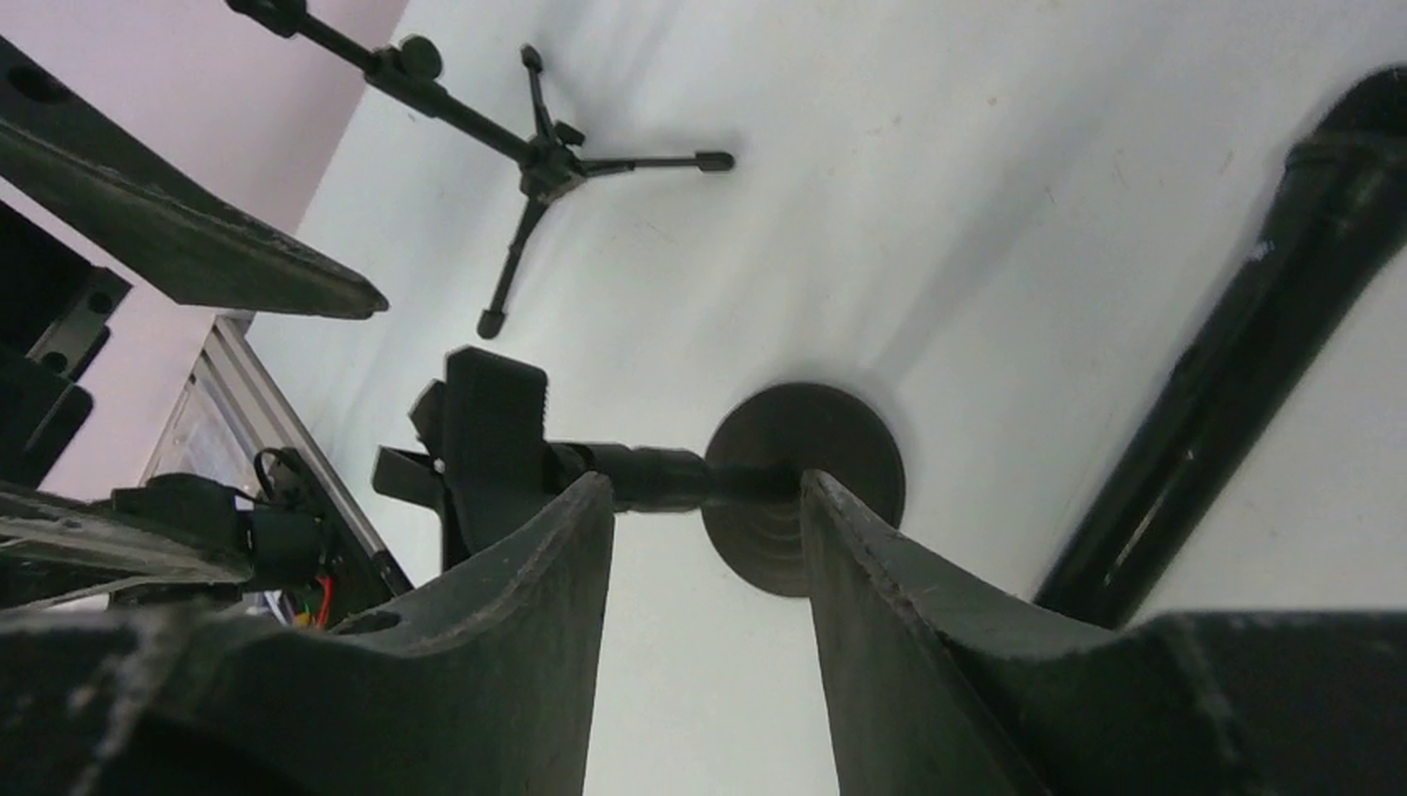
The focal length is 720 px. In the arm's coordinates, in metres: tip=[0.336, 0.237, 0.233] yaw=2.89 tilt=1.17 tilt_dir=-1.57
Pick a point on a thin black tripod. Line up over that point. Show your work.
Thin black tripod: at (402, 67)
Spot straight below the gripper: (949, 522)
Offset right in the picture ≈ -0.211 m
Offset up in the picture ≈ 0.221 m
Picture right, in the arm's axes = (cos(yaw), sin(yaw)) = (cos(2.89), sin(2.89)) = (-0.969, 0.249)
Picture up, in the arm's axes = (-sin(yaw), cos(yaw)) = (-0.249, -0.969)
Move = offset right · picture right + offset up · picture up = -0.211 · (-0.969, 0.249) + 0.221 · (-0.249, -0.969) = (0.149, -0.267) m
New position = tip + move = (0.336, 0.237) + (0.149, -0.267) = (0.485, -0.030) m
Distance to move = √(0.149² + (-0.267)²) = 0.306 m
Lined up already (within 0.02 m)? 0.306 ≥ 0.02, so no
